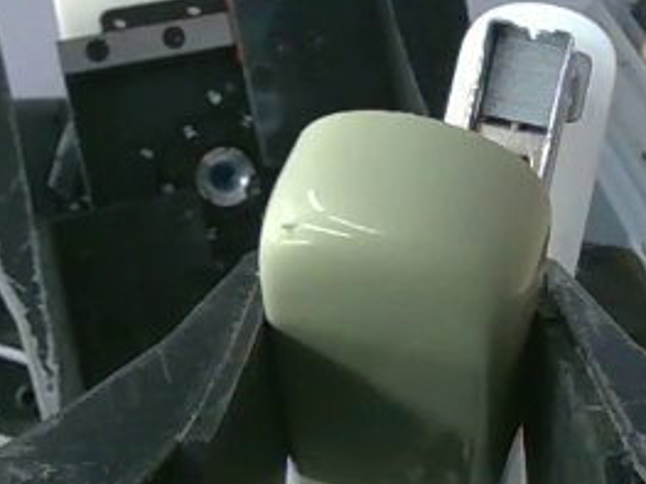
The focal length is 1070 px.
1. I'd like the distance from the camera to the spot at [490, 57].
I'd estimate 18.6 cm.
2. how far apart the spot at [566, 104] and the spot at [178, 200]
They're about 12.9 cm apart.
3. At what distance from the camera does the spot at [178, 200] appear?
The depth is 28.2 cm.
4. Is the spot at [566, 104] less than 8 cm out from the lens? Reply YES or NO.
NO.
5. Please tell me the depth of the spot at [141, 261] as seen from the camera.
The depth is 28.0 cm.
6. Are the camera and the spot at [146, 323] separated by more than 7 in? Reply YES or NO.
YES.
